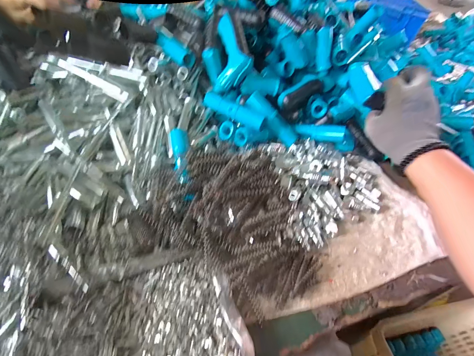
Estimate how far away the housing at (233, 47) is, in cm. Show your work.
Opposite edges: (230, 11), (224, 92)
Real size ~ 15.2 cm
Size in pixels = sqrt((230 - 224)**2 + (92 - 11)**2) = 81 px
Focal length ~ 260 px
Distance from the camera = focal length * real size / size in pixels = 260 * 15.2 / 81 = 48.8 cm
